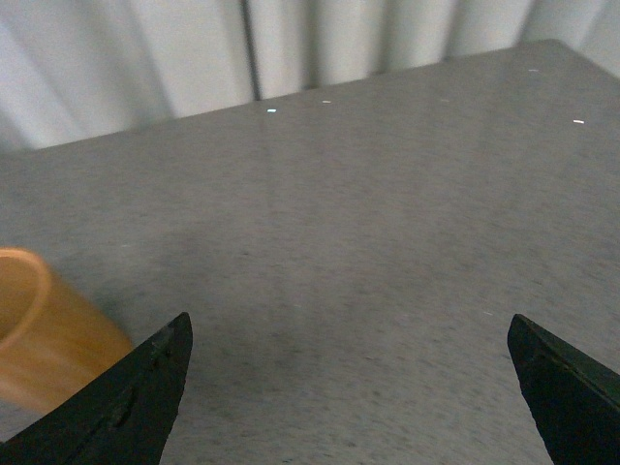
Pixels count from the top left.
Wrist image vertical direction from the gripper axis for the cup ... down
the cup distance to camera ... 0.233 m
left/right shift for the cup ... left by 0.161 m
